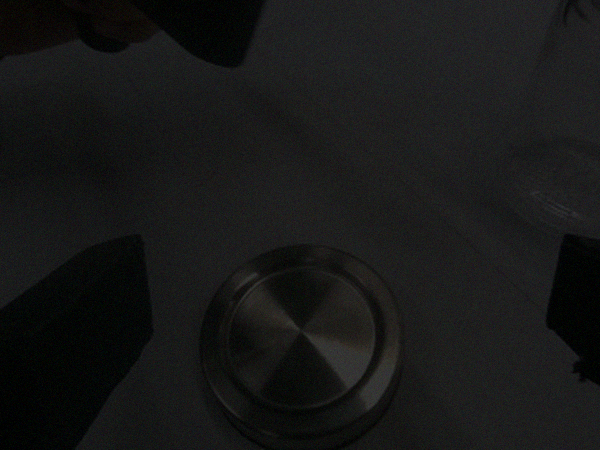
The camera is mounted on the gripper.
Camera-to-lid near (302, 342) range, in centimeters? 14 cm.
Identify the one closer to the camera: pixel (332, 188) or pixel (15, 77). Pixel (332, 188).
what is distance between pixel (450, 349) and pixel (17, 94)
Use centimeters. 32 cm.
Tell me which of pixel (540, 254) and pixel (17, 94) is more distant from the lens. Pixel (17, 94).
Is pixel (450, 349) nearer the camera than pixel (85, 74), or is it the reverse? Pixel (450, 349).
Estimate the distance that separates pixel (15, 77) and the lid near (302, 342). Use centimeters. 31 cm.
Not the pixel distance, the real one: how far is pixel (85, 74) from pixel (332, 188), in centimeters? 22 cm.
